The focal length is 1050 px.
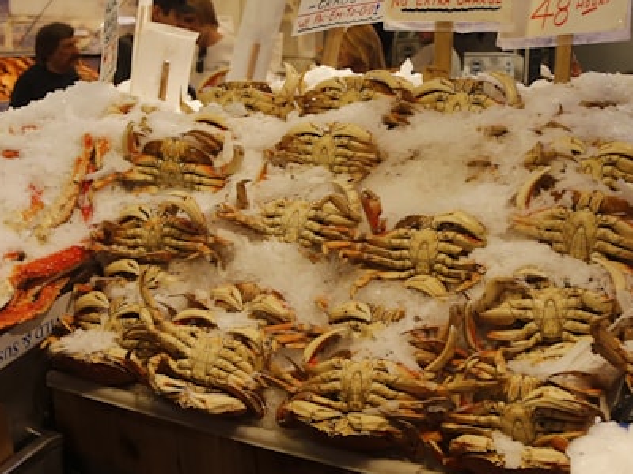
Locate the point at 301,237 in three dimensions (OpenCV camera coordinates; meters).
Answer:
(-0.04, 0.00, 2.76)

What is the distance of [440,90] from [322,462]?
1.39m

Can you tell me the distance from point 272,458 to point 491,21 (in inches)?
64.4

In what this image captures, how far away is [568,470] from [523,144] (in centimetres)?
112

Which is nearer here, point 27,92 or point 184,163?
point 184,163

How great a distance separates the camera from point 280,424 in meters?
2.28

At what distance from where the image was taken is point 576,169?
2653 millimetres

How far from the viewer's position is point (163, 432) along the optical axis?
2.43 metres

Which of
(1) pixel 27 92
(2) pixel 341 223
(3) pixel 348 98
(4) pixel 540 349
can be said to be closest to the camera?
(4) pixel 540 349

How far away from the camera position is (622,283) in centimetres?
236

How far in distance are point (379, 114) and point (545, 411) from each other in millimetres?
1293

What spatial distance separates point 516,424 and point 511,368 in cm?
15

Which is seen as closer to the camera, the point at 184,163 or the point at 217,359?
the point at 217,359

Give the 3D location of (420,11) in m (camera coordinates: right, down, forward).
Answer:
(0.32, -0.71, 3.38)

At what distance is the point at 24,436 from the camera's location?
264 centimetres

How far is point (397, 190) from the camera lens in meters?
2.89

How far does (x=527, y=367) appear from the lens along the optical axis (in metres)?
2.17

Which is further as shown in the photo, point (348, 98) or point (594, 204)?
point (348, 98)

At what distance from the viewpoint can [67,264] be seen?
2.84 meters

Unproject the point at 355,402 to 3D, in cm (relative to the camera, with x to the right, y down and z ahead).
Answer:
(8, 34, 220)

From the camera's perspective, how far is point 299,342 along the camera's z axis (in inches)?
96.2

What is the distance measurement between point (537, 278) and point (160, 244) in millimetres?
1027

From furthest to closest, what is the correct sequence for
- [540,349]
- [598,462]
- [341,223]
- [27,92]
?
[27,92] → [341,223] → [540,349] → [598,462]
